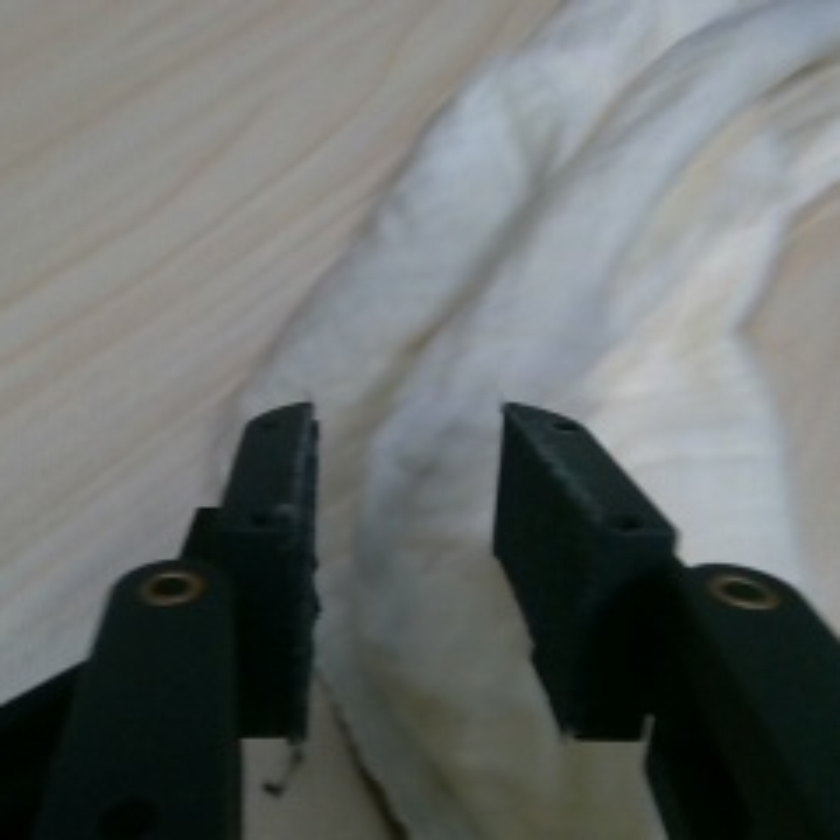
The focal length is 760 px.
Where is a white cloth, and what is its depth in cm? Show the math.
Pixel: (547, 281)
Opposite edges: (354, 245), (779, 443)
Size in the image = √((779 − 354)² + (443 − 245)²) = 469 px
True size ≈ 10.2 cm
Depth = focal length × true size ÷ size in the image = 760 × 10.2 ÷ 469 = 16.5 cm
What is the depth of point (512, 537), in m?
0.098
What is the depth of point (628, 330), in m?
0.165
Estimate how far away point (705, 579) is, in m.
0.071
